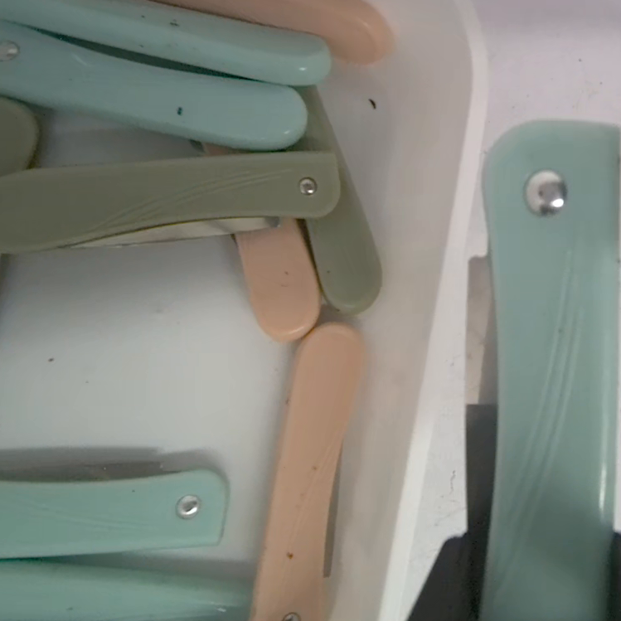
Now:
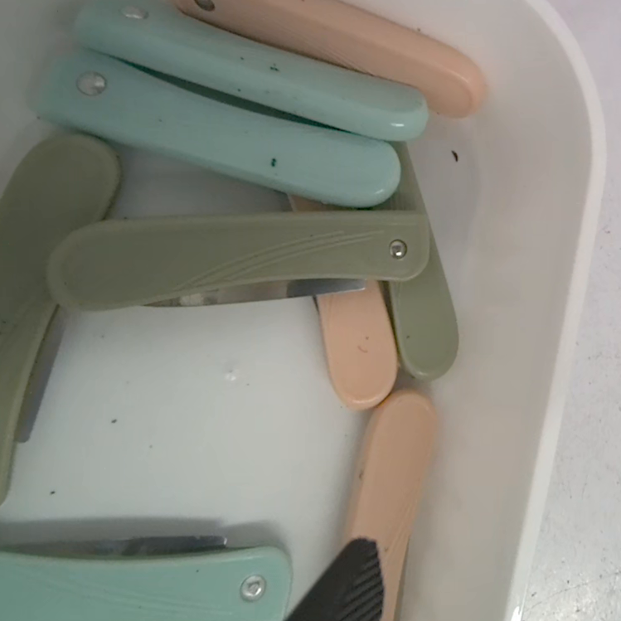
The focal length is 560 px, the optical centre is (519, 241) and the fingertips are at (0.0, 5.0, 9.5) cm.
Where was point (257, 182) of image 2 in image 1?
[170, 133]
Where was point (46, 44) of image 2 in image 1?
out of view
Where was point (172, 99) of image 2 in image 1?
[81, 60]
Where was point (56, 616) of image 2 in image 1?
[4, 532]
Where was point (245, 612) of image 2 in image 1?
[182, 529]
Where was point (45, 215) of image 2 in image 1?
out of view
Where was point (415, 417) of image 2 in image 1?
[339, 347]
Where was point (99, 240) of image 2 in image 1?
[14, 187]
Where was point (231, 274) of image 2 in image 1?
[143, 215]
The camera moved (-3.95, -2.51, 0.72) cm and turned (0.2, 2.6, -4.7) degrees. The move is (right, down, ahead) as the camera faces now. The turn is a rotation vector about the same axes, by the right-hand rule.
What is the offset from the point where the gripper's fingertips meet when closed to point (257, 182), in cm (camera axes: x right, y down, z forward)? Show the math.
Same point in image 1: (170, 133)
Lens distortion: small
With the camera's turn undone = (170, 133) rotated by (-0.2, -2.6, 4.7) degrees = (144, 102)
Disparity in x = 144 - 257 = -113 px
Pixels from centre = 144 - 519 = -375 px
Depth = (focal length * move right - pixels from centre * move ahead) / disparity = (560 * (-3.95) - (-375) * 0.72) / (-113) = (-2212 - (-270)) / (-113) = -1942 / (-113) = 17.2 cm
Right of the camera = (x - centre x) * depth / focal length = (257 - 519) * 17.2 / 560 = -8.0 cm
Down from the camera = (y - centre y) * depth / focal length = (182 - 241) * 17.2 / 560 = -1.8 cm
From the fingertips = (right, down, depth) - fingertips = (-8.0, -1.8, 17.2) - (0.0, 5.0, 9.5) = (-8.0, -6.8, 7.7) cm
If I closed now, would that point be between the fingertips? no
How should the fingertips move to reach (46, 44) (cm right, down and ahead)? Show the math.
Same point in image 1: out of view, so can't triangulate
Estimated depth ≈ 15.4 cm
Right of the camera ≈ -13.1 cm
Down from the camera ≈ -5.1 cm
From the fingertips = (right, down, depth) - fingertips = (-13.1, -5.1, 15.4) - (0.0, 5.0, 9.5) = (-13.1, -10.1, 5.9) cm
If I closed now, would that point be between the fingertips? no
